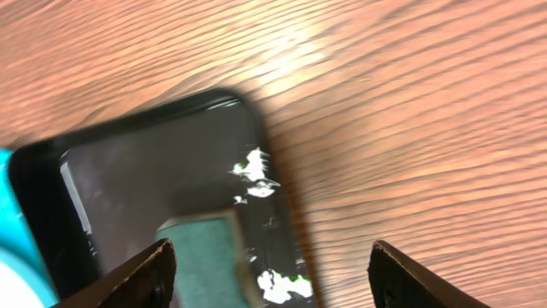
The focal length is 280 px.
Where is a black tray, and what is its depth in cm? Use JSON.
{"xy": [149, 161], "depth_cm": 22.0}
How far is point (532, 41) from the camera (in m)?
0.182
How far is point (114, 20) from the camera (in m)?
0.206
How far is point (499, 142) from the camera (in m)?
0.195
